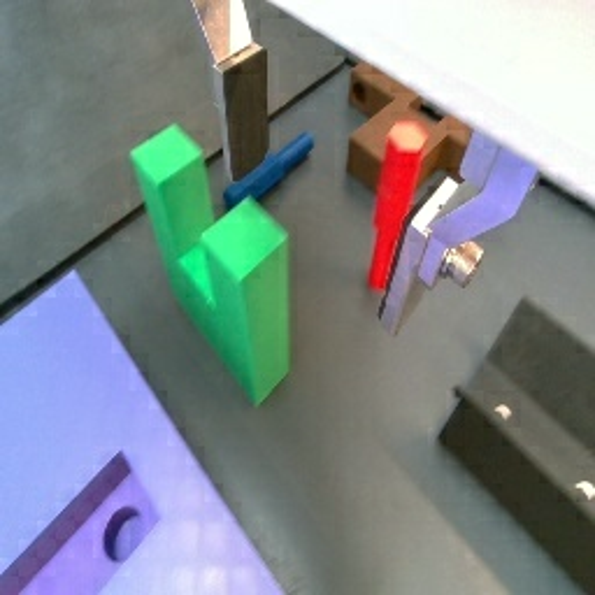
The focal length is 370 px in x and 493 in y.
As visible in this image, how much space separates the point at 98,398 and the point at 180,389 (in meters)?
0.067

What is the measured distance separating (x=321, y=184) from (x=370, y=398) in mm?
168

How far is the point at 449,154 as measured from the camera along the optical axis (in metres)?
0.340

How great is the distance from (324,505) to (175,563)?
0.302 feet

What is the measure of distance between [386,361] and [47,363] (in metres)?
0.209

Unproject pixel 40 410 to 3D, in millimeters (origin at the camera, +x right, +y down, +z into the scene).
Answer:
(-127, 42, 184)

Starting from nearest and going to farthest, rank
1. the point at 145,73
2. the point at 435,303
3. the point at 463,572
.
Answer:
the point at 463,572 → the point at 435,303 → the point at 145,73

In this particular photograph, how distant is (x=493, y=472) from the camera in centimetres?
20.3

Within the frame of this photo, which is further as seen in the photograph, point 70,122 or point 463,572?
point 70,122

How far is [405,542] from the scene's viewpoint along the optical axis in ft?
0.669

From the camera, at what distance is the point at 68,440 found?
6.94 inches

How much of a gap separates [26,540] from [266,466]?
0.120 meters

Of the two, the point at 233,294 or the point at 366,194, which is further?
the point at 366,194

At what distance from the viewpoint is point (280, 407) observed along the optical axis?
24.2 centimetres

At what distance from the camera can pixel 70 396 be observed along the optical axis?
7.37 inches

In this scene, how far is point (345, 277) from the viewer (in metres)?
0.293

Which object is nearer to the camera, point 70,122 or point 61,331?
point 61,331

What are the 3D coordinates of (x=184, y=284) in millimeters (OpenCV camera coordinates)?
(-71, -8, 243)

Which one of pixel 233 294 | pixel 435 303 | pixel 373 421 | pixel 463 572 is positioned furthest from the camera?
pixel 435 303

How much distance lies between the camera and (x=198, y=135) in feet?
1.150

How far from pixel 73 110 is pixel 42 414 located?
19.9 centimetres

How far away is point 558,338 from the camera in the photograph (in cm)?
22.6

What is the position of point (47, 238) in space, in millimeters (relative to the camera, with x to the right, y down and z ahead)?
(-192, -37, 286)
